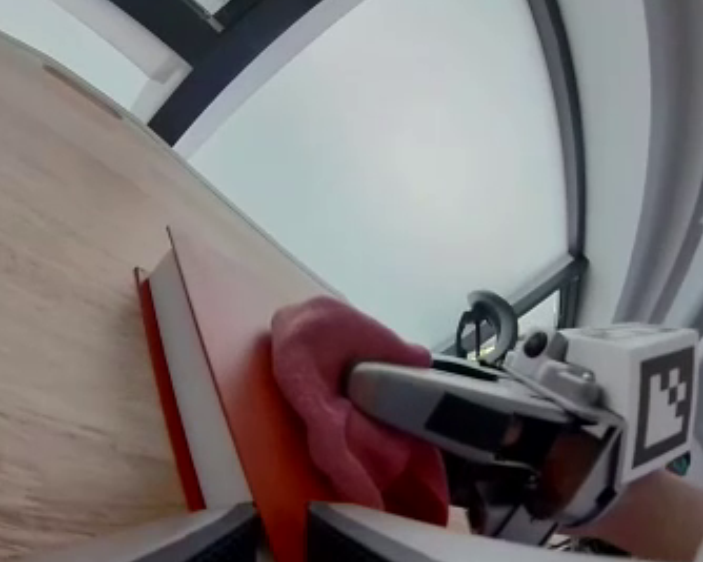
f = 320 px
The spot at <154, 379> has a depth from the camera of 12.5cm.
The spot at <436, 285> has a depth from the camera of 142.5cm.
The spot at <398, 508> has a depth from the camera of 13.3cm.
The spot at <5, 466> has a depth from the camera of 4.7cm.
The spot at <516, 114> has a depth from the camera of 105.4cm.
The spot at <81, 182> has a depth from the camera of 17.2cm.
